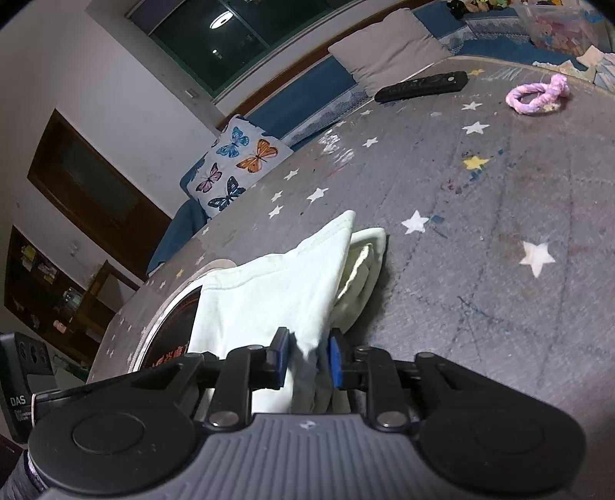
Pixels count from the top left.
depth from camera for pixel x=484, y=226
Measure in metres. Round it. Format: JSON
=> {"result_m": 0.15}
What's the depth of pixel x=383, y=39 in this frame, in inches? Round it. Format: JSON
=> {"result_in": 46}
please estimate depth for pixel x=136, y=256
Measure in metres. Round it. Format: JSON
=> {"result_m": 2.42}
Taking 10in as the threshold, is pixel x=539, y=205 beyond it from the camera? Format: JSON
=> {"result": false}
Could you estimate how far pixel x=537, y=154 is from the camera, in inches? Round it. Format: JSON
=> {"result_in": 6}
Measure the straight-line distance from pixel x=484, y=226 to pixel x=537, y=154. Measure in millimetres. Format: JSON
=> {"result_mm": 83}
